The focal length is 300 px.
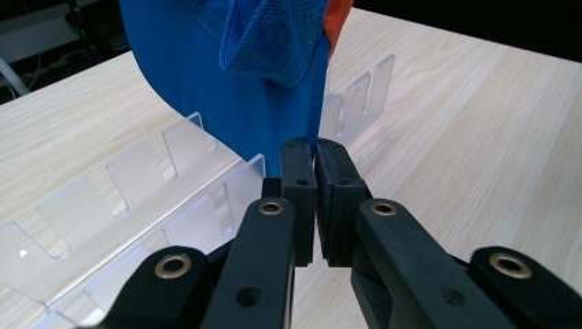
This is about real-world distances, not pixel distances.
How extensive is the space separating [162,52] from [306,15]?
12.3 centimetres

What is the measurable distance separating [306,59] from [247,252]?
0.076 meters

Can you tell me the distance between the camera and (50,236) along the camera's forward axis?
21.6 cm

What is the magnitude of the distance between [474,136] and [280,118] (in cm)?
20.9

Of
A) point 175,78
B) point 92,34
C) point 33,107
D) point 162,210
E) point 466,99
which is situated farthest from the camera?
point 92,34

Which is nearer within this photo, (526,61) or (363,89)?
(363,89)

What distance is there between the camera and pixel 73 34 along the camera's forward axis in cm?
123.6

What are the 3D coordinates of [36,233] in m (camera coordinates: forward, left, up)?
(0.220, 0.189, -0.052)

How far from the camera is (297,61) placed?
109mm

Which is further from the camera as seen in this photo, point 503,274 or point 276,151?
point 276,151

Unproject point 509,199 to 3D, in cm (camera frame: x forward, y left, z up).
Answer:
(22.0, -16.5, -2.7)

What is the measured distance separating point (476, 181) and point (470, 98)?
0.118 meters

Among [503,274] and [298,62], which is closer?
[503,274]

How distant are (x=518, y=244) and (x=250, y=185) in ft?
0.595

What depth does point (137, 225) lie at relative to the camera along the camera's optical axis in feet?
0.701

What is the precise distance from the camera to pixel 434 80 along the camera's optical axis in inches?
13.11

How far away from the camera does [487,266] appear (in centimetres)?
5.8

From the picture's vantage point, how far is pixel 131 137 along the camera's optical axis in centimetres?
29.1

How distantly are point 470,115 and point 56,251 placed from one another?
0.365 meters

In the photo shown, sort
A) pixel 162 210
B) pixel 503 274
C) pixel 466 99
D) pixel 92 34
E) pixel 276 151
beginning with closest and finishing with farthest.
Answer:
pixel 503 274 → pixel 276 151 → pixel 162 210 → pixel 466 99 → pixel 92 34

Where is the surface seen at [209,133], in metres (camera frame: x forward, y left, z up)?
(0.210, 0.057, 0.021)

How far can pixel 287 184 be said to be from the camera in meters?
0.084

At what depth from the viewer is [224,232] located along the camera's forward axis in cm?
18.5
